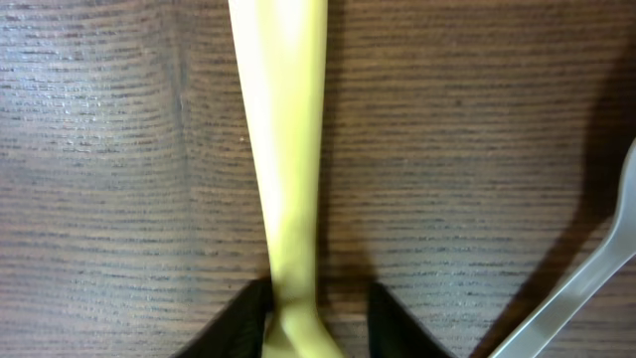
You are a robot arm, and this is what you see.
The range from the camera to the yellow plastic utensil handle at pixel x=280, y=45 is 0.072 meters.
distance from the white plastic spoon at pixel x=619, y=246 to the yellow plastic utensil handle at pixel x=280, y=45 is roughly 0.104 meters
